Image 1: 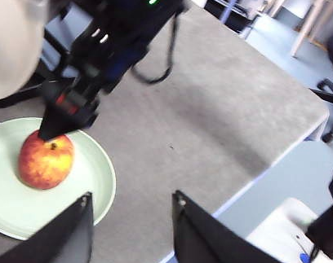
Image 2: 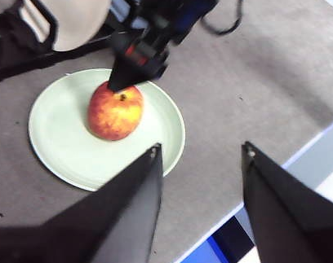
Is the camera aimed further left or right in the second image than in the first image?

left

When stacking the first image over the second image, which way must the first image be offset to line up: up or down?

up

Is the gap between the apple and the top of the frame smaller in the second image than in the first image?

yes

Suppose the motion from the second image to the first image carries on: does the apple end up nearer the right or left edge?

left

